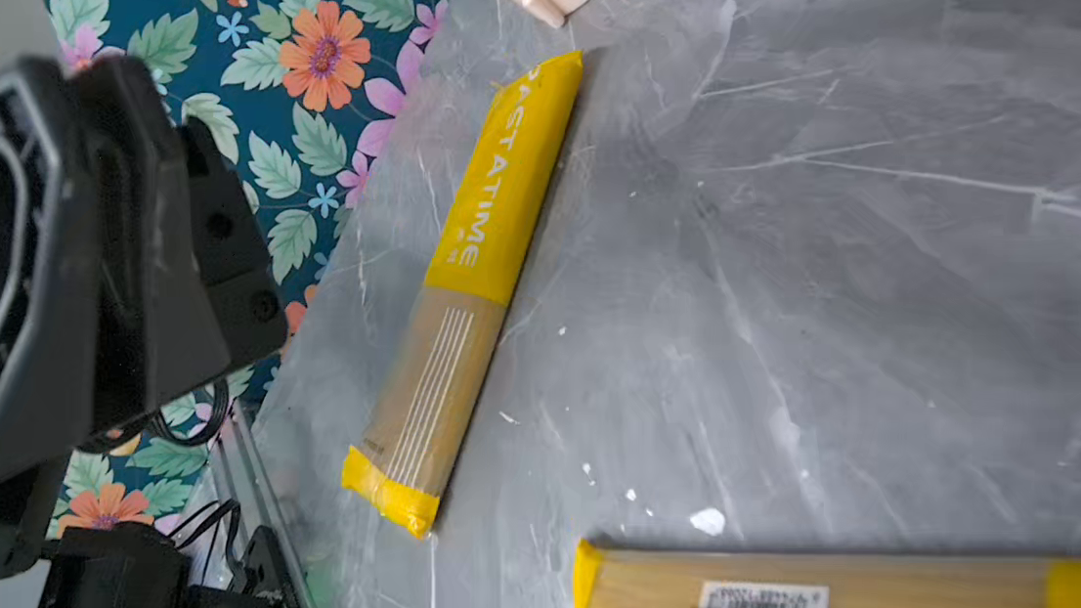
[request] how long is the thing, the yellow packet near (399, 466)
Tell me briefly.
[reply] It's 26.8 cm long.
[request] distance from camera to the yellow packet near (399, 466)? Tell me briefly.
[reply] Somewhere near 36.6 cm.
